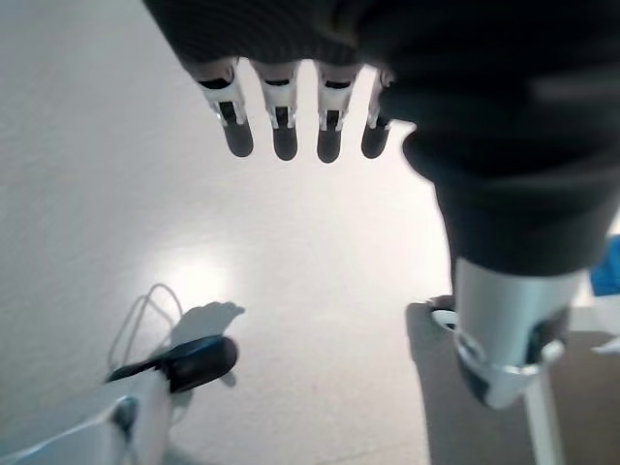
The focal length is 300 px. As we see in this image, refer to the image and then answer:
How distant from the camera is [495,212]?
6.9cm

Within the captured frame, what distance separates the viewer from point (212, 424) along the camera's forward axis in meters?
0.524

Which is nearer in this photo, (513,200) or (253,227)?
(513,200)

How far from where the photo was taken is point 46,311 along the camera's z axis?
507mm

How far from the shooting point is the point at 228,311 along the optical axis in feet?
1.867

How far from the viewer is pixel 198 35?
7.0 centimetres

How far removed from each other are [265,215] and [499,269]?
1.870 ft

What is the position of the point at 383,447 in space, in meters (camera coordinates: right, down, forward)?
(0.123, 0.367, 0.566)

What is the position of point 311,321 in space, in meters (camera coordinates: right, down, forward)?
(-0.010, 0.140, 0.594)

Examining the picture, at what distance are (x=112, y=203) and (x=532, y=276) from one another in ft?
2.189

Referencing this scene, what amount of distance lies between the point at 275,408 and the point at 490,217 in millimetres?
572

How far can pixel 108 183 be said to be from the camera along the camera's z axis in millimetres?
579

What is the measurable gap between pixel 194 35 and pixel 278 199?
57.1cm

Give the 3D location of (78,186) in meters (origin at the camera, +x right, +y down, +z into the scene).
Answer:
(-0.442, -0.118, 0.566)

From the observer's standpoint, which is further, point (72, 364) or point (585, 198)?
point (72, 364)

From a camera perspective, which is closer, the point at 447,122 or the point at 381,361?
the point at 447,122

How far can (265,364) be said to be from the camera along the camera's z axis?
1.843 feet

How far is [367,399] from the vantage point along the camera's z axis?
0.582 m

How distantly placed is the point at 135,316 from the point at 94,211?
210mm

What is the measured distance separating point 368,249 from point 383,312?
135 millimetres

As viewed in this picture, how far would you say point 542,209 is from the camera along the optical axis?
0.207 ft
